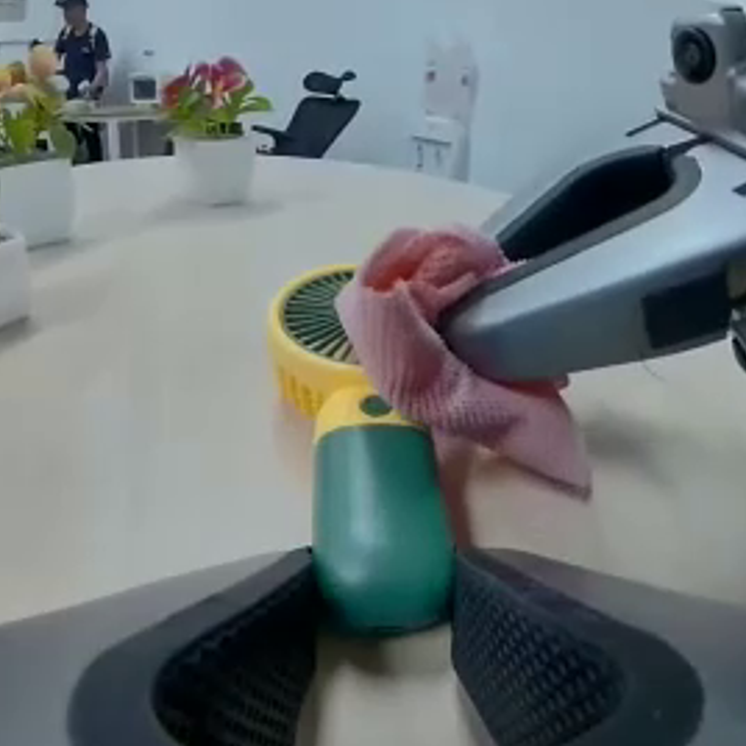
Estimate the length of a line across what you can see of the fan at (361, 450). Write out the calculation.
True size ≈ 3.3 cm
Edges: (316, 459), (428, 437)
Size in the image = √((428 - 316)² + (459 - 437)²) = 114 px
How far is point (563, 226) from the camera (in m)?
0.143
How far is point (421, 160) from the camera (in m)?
2.481
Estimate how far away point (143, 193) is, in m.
0.460
